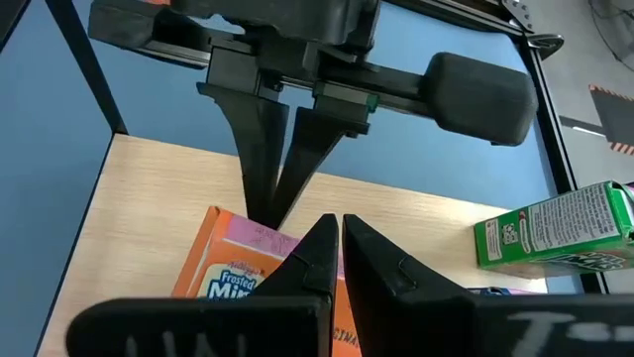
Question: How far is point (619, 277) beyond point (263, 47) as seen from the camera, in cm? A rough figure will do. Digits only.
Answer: 27

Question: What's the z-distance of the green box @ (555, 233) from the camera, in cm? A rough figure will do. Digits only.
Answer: 23

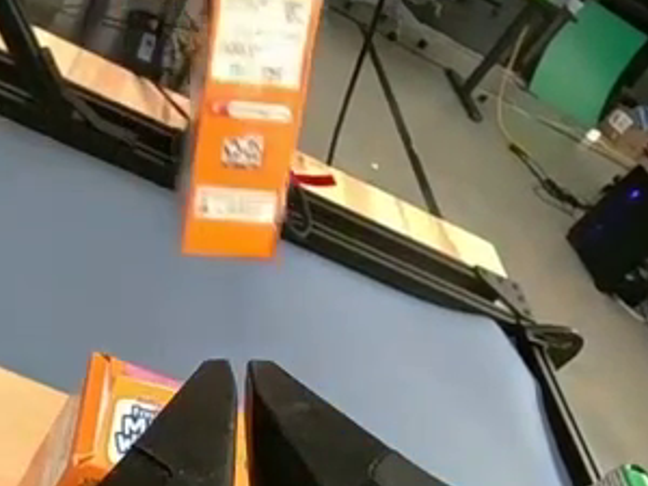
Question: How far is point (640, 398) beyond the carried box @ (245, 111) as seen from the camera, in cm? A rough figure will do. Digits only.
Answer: 267

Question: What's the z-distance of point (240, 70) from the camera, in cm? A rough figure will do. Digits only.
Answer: 29

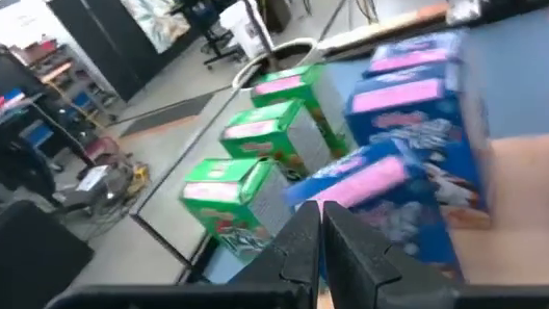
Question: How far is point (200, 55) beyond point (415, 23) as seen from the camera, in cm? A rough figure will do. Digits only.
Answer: 485

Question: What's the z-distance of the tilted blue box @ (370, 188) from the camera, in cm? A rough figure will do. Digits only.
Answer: 16

